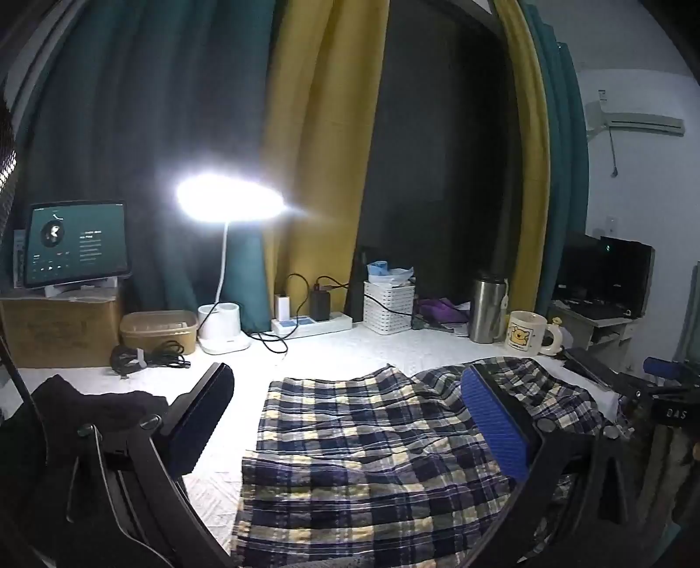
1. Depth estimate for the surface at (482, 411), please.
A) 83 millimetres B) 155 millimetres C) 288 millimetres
A
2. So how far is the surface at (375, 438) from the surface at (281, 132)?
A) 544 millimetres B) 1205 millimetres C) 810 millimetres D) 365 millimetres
A
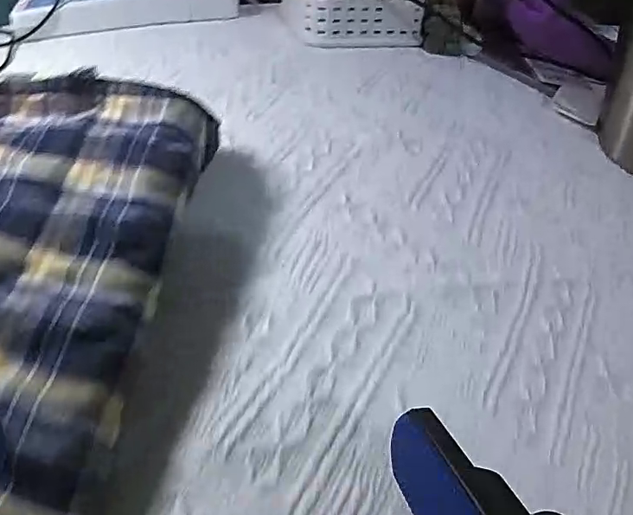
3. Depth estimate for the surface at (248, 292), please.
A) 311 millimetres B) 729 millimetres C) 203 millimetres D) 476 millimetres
C
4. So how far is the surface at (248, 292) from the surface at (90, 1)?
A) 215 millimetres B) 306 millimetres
B
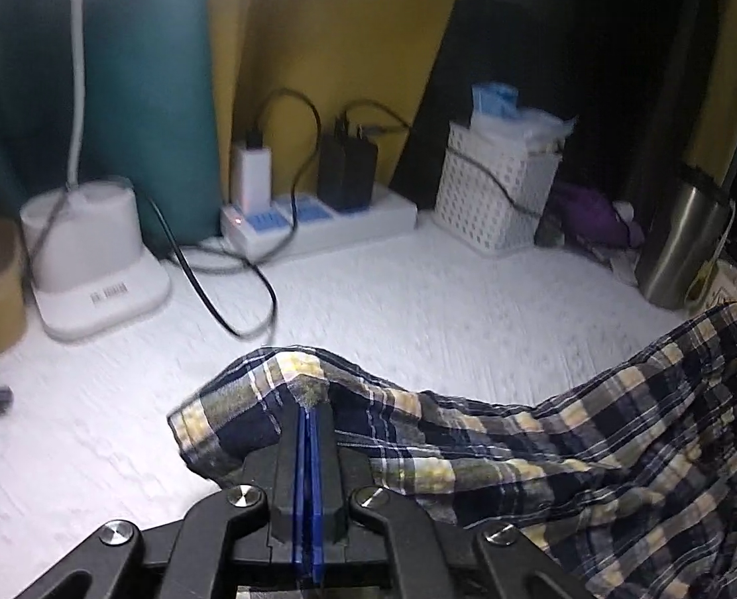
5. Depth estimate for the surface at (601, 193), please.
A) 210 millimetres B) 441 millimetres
B
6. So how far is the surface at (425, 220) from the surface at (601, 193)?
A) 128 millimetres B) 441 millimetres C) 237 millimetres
C
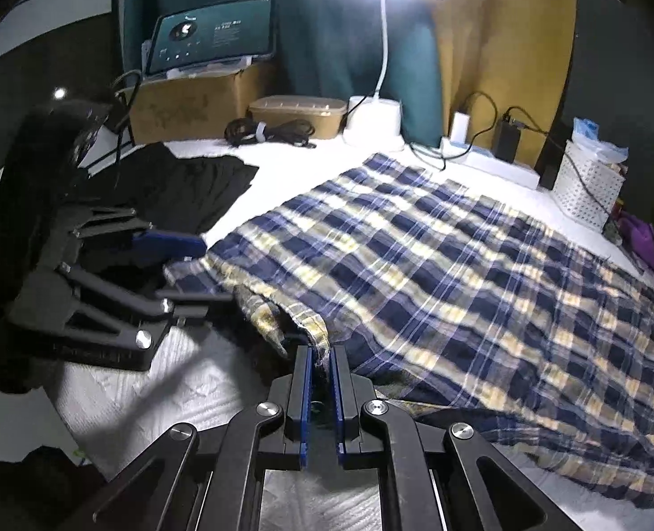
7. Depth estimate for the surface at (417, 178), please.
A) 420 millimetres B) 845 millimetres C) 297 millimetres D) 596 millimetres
C
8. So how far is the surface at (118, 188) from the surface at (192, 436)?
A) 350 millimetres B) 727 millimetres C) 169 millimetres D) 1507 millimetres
A
